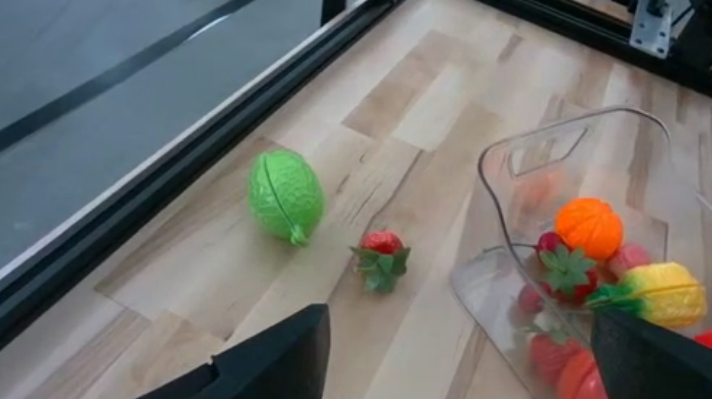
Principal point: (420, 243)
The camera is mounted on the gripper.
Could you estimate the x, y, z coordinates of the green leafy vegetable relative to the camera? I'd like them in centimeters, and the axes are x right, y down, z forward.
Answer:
(-8.7, -3.1, 30.1)
